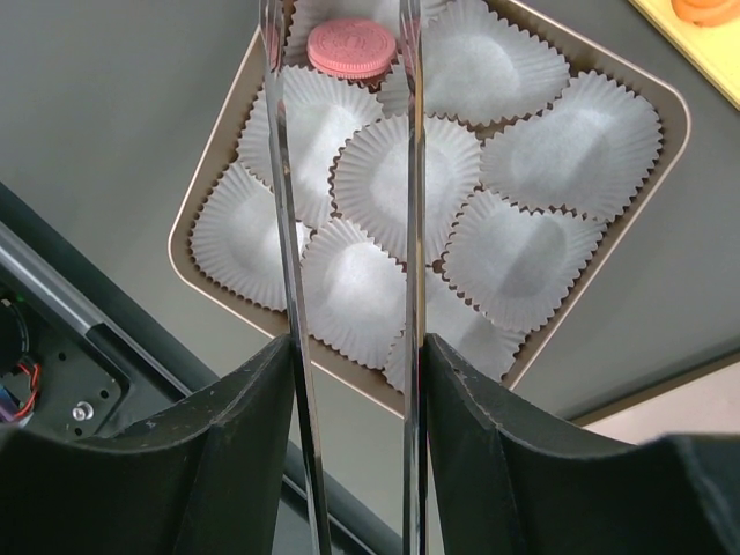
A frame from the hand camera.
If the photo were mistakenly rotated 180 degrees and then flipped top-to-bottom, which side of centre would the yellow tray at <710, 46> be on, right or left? left
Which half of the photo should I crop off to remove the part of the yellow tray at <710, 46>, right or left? right
